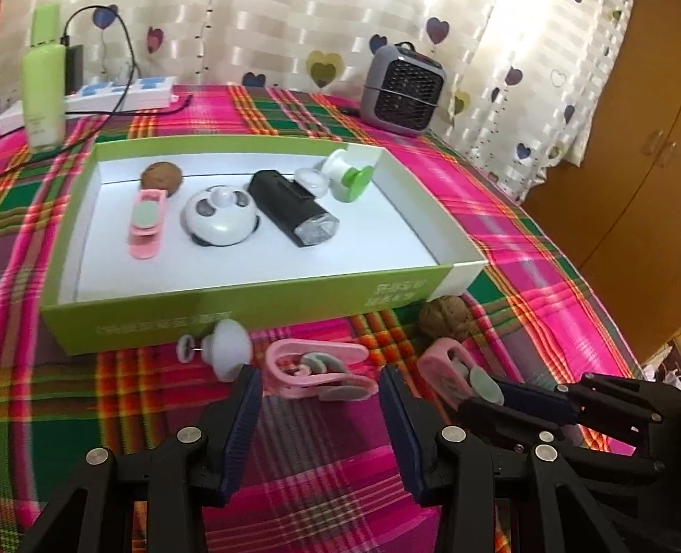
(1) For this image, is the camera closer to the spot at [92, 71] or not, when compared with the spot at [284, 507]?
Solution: No.
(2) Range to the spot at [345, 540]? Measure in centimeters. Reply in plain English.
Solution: Approximately 9.4 centimetres.
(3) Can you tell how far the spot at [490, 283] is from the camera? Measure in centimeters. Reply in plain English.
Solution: About 24.1 centimetres.
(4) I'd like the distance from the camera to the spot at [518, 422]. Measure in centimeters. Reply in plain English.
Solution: Depth: 11.8 centimetres.
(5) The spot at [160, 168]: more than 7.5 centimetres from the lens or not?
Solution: Yes.
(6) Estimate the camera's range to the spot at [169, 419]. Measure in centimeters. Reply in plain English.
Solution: I'd estimate 10.6 centimetres.
